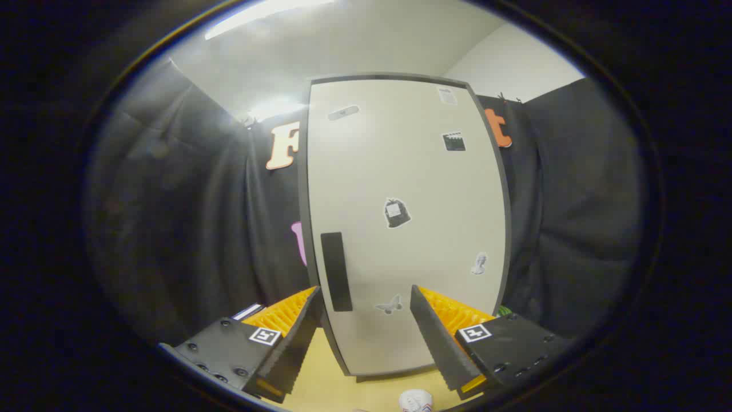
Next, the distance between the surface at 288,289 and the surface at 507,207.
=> 91.0 cm
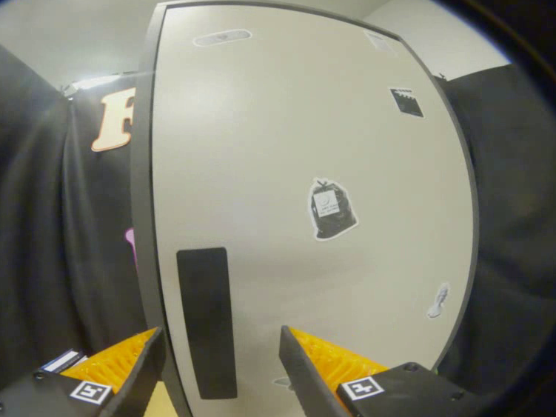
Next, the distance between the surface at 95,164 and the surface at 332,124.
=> 80.5 cm
